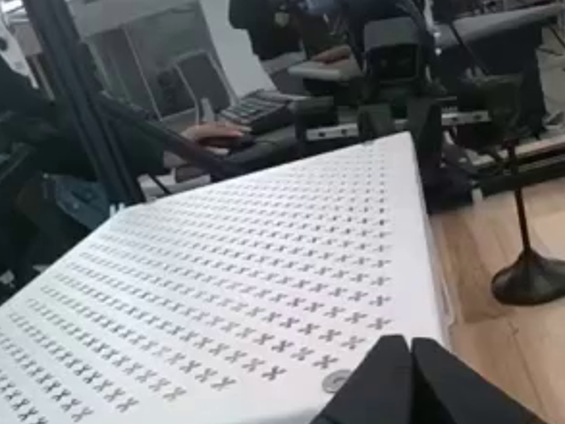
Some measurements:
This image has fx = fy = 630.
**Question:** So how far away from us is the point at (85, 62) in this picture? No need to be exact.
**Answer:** Roughly 30 inches.

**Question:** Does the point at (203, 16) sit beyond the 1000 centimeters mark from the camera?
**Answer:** nope

